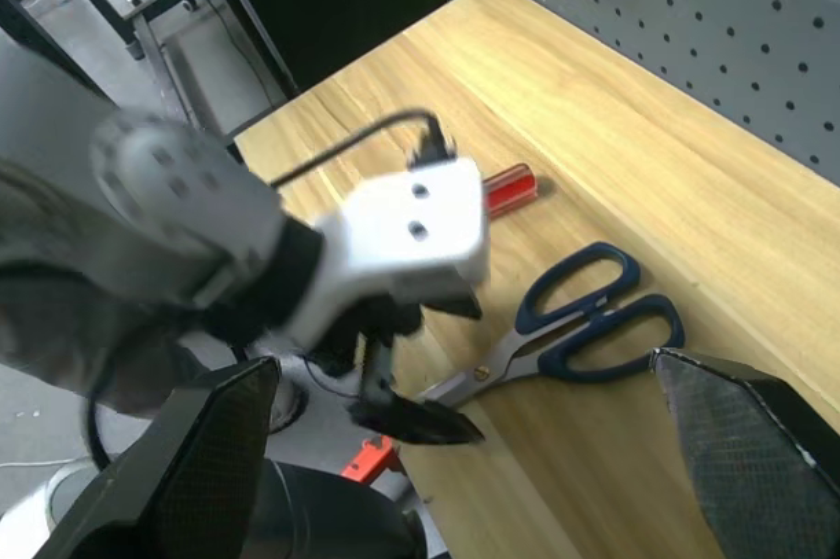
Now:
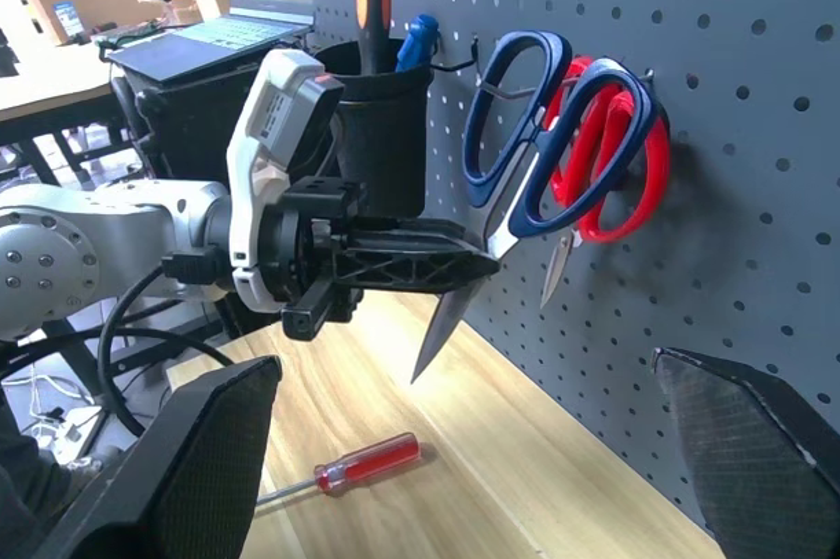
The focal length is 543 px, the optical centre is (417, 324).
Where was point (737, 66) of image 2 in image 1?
out of view
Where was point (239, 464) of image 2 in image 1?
on the gripper
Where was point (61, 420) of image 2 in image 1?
hidden
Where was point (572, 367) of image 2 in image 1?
[747, 44]
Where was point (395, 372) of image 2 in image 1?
[494, 102]
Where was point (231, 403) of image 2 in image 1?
on the gripper
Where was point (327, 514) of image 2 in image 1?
hidden
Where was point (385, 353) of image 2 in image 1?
[480, 81]
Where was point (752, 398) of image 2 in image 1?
on the gripper
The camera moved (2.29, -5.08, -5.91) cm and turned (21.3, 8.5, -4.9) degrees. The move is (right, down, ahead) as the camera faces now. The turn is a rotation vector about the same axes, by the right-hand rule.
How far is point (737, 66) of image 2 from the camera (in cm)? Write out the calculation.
Match in image 1: out of view, so can't triangulate
Depth ≈ 21.5 cm
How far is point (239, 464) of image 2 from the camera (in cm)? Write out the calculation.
Match in image 1: it moves with the camera, so can't triangulate
Depth ≈ 8.4 cm
